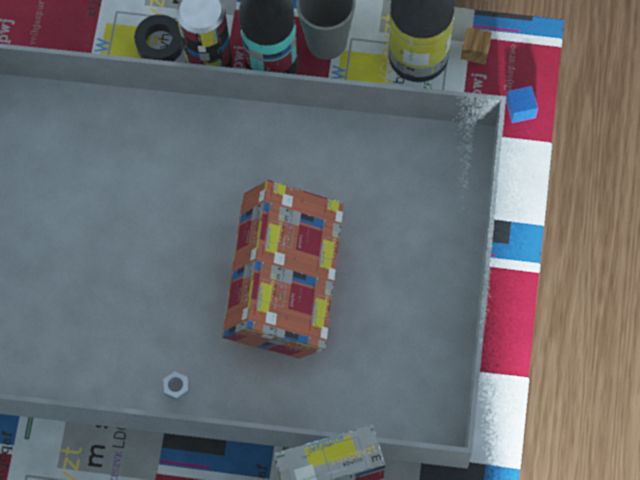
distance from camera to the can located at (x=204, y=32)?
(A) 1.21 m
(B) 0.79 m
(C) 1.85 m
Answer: (C)
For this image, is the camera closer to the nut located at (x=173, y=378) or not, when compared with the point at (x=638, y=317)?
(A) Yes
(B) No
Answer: (A)
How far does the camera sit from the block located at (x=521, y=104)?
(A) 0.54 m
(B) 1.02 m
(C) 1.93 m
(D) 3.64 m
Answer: (C)
